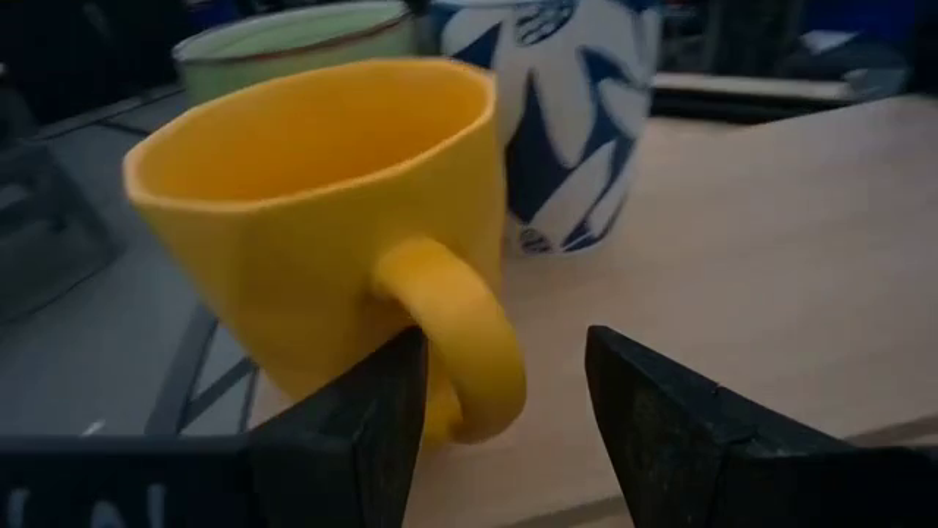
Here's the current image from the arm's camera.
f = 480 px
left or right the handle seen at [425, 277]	Left
